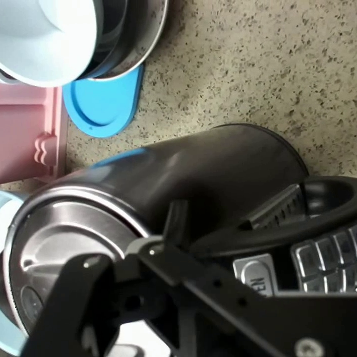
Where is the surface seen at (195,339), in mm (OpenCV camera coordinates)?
(5, 44, 99)

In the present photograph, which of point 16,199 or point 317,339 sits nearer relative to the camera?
point 317,339

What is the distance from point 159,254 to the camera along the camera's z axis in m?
0.113

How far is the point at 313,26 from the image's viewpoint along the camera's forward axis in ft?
1.078

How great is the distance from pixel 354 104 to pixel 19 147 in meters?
0.388

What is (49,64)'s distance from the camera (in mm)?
398

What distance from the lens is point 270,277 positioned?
0.147m

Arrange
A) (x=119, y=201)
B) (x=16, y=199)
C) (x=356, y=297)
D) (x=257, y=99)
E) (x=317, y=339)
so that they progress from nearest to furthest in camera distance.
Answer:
(x=317, y=339) < (x=356, y=297) < (x=119, y=201) < (x=257, y=99) < (x=16, y=199)

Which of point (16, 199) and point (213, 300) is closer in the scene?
point (213, 300)

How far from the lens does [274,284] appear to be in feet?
0.484

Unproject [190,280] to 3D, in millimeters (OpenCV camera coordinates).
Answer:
(3, 26, 93)

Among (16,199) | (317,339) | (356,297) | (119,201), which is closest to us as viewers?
(317,339)

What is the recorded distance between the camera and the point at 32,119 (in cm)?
48.0

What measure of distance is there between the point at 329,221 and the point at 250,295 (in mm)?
92

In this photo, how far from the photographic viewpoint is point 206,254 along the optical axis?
0.147 metres

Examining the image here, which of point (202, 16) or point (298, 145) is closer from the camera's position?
point (298, 145)

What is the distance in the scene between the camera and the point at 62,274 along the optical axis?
10.6 cm

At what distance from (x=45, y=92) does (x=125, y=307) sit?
16.78 inches

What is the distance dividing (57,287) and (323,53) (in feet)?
1.045

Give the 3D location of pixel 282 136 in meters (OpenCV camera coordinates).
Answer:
(0.106, -0.043, 0.361)

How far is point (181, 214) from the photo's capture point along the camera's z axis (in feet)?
0.465

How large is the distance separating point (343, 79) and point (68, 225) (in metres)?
0.272

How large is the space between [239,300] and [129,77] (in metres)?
0.377
